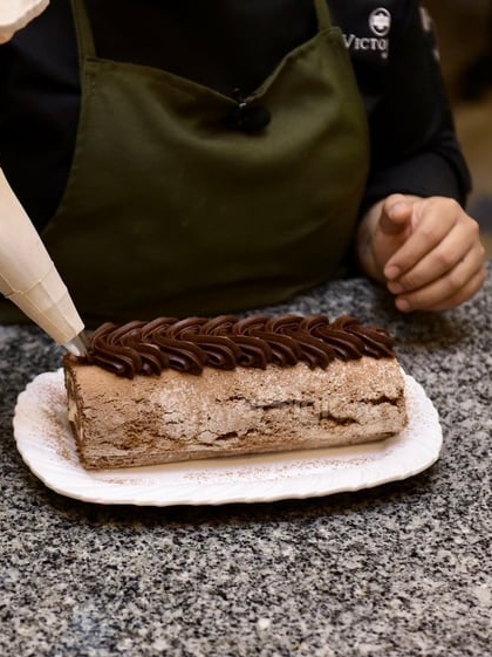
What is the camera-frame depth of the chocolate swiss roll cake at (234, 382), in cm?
89.9
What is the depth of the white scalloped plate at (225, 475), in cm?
88.7
